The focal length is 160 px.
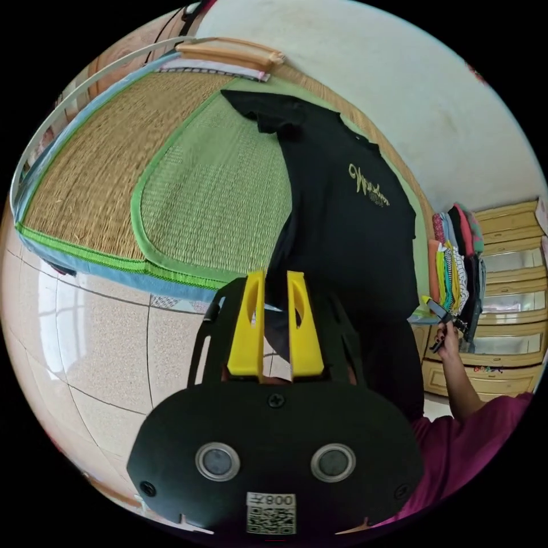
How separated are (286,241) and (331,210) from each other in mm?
139

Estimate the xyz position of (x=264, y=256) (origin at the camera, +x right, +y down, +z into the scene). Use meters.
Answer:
(-0.018, -0.033, 0.223)

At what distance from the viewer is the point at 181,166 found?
0.178 meters

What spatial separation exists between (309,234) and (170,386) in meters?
0.954

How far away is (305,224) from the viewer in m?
0.262

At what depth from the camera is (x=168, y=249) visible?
0.168 metres

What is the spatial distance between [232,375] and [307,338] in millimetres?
39

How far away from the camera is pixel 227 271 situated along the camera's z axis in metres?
0.200

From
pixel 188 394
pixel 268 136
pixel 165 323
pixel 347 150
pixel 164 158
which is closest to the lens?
pixel 188 394

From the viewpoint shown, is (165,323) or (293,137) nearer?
(293,137)

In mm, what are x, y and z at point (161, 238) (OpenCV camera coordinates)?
(-142, -50, 164)

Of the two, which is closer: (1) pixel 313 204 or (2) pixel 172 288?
(2) pixel 172 288

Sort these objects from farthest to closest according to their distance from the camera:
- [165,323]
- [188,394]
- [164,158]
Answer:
[165,323], [164,158], [188,394]

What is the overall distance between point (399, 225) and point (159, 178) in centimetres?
67.4

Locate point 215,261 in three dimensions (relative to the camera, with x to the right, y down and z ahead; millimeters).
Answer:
(-78, -23, 194)

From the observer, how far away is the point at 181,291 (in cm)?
19.1

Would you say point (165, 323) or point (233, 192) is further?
point (165, 323)

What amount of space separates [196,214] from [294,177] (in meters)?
0.183

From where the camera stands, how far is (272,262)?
0.732 feet

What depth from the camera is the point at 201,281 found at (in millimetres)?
188

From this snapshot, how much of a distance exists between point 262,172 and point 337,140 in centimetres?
32.1

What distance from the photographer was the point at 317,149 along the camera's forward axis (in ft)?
0.980

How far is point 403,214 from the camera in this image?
1.617 feet
